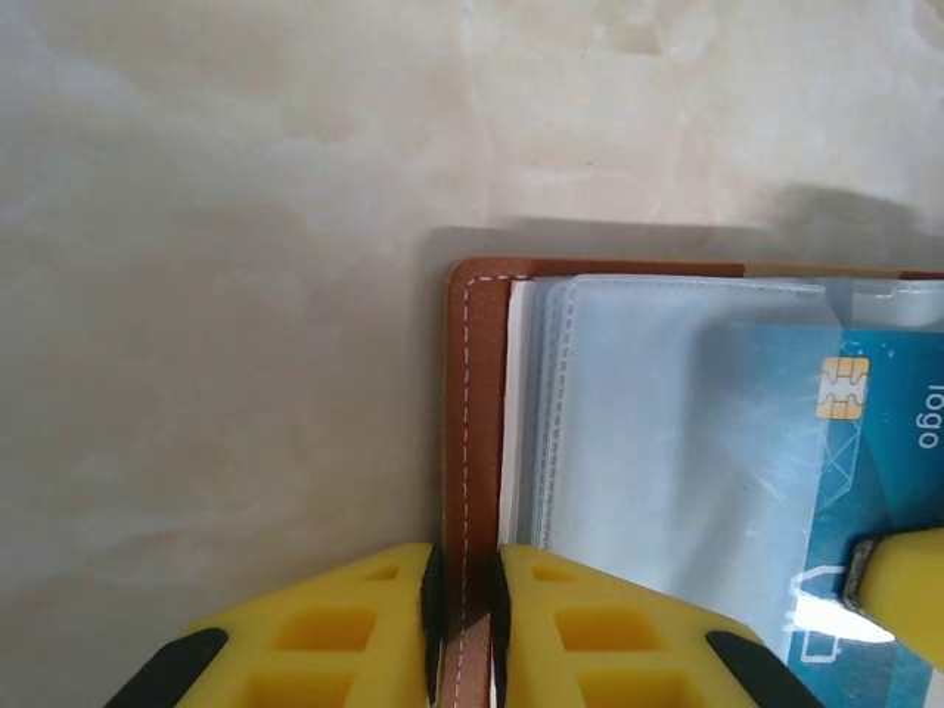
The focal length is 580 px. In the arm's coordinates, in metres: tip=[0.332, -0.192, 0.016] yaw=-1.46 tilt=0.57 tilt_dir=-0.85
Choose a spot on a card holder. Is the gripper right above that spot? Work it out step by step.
Card holder: at (475, 384)
Going straight down, the gripper lands at: (467, 570)
Error right in the image ≈ 0.000 m
Error up in the image ≈ 0.031 m
Image right, in the arm's axes = (cos(yaw), sin(yaw)) = (cos(-1.46), sin(-1.46)) = (0.111, -0.994)
Image up, in the arm's axes = (-sin(yaw), cos(yaw)) = (0.994, 0.111)
Move = error right · image right + error up · image up = 0.000 · (0.111, -0.994) + 0.031 · (0.994, 0.111) = (0.031, 0.003) m
Target = tip + move = (0.332, -0.192) + (0.031, 0.003) = (0.363, -0.189) m
Distance to move = √(0.031² + 0.003²) = 0.031 m
Lined up (within 0.02 m)? 0.031 ≥ 0.02, so no
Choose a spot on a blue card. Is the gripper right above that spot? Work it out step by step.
Blue card: at (797, 502)
Going straight down, the gripper lands at: (467, 570)
Error right in the image ≈ 0.060 m
Error up in the image ≈ 0.006 m
Image right, in the arm's axes = (cos(yaw), sin(yaw)) = (cos(-1.46), sin(-1.46)) = (0.111, -0.994)
Image up, in the arm's axes = (-sin(yaw), cos(yaw)) = (0.994, 0.111)
Move = error right · image right + error up · image up = 0.060 · (0.111, -0.994) + 0.006 · (0.994, 0.111) = (0.013, -0.059) m
Target = tip + move = (0.332, -0.192) + (0.013, -0.059) = (0.345, -0.251) m
Distance to move = √(0.013² + (-0.059)²) = 0.060 m
Lined up (within 0.02 m)? 0.060 ≥ 0.02, so no
